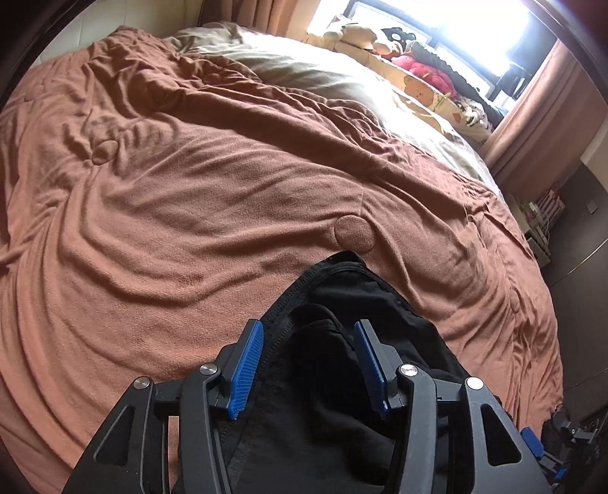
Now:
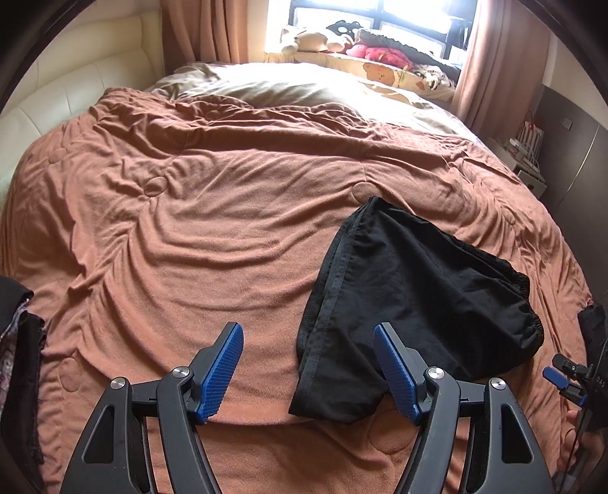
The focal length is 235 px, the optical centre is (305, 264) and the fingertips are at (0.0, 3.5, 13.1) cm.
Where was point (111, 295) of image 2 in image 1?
[17, 285]
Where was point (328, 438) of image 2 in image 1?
out of view
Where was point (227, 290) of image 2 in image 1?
[117, 333]
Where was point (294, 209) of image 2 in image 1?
[242, 233]
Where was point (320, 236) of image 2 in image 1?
[263, 285]
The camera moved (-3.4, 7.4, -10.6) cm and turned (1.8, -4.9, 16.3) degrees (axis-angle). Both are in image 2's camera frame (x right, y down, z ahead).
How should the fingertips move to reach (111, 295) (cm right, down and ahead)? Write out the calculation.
Same point in image 1: (17, 285)
Lens distortion: too large to triangulate
Depth ≈ 22.6 cm
Right of the camera ≈ -25.2 cm
Down from the camera ≈ 4.0 cm
Offset = (right, down, depth) − fingertips = (-25.2, 4.0, 22.6) − (0.0, 3.5, 13.1) = (-25.2, 0.5, 9.5) cm
Between the fingers? no
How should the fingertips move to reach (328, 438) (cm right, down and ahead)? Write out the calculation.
Same point in image 1: out of view, so can't triangulate
Depth ≈ 17.3 cm
Right of the camera ≈ 2.1 cm
Down from the camera ≈ 16.2 cm
Offset = (right, down, depth) − fingertips = (2.1, 16.2, 17.3) − (0.0, 3.5, 13.1) = (2.1, 12.7, 4.2) cm
Between the fingers? no
